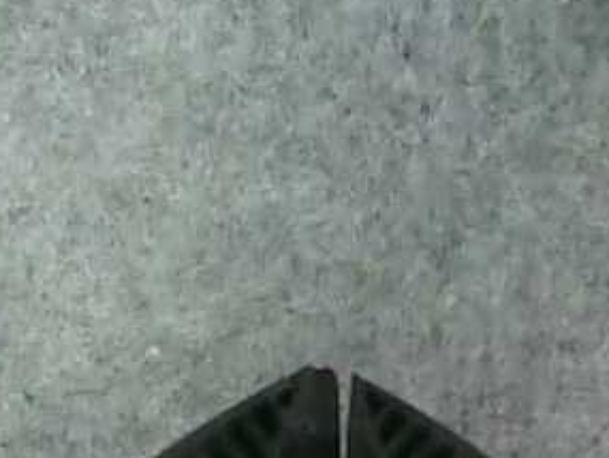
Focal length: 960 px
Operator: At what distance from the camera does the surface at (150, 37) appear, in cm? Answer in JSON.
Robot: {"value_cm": 21.5}
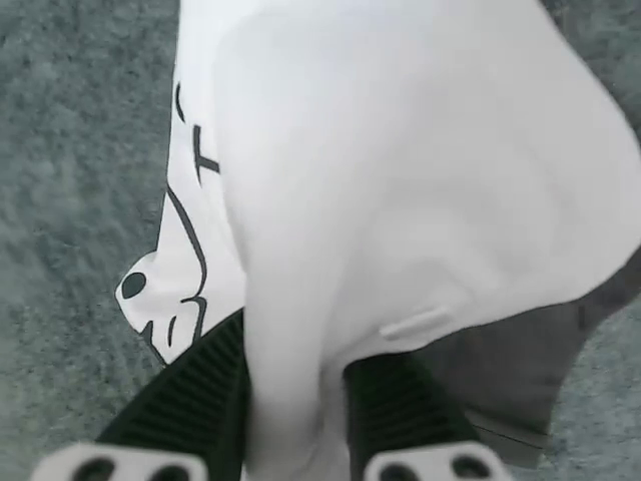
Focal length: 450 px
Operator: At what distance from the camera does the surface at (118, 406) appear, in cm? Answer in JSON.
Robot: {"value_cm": 21.5}
